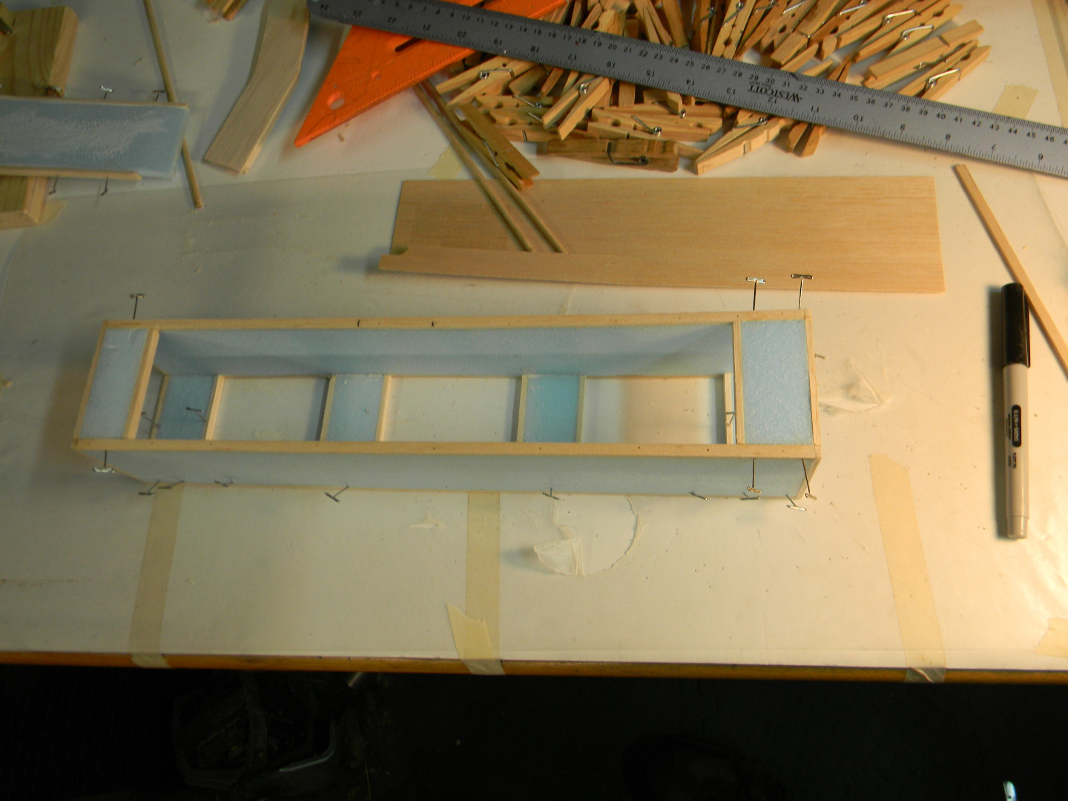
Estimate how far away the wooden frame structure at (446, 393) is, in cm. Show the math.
Edges: (79, 407), (819, 407)
Real size across the view ≈ 39.6 cm
Size in the image = 819 − 79 = 740 px
Focal length ≈ 860 px
Depth = focal length × real size ÷ size in the image = 860 × 39.6 ÷ 740 = 46.0 cm
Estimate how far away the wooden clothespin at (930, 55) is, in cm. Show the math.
Edges: (864, 83), (982, 27)
Real size across the view ≈ 8.0 cm
Size in the image = √((982 − 864)² + (83 − 27)²) = 131 px
Depth = focal length × real size ÷ size in the image = 860 × 8.0 ÷ 131 = 52.5 cm
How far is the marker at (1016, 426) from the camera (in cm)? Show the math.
Edges: (1016, 283), (1016, 538)
Real size across the view ≈ 13.1 cm
Size in the image = 538 − 283 = 255 px
Depth = focal length × real size ÷ size in the image = 860 × 13.1 ÷ 255 = 44.2 cm
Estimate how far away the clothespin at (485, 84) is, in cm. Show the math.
Edges: (447, 105), (533, 63)
Real size across the view ≈ 6.3 cm
Size in the image = √((533 − 447)² + (105 − 63)²) = 96 px
Depth = focal length × real size ÷ size in the image = 860 × 6.3 ÷ 96 = 56.4 cm
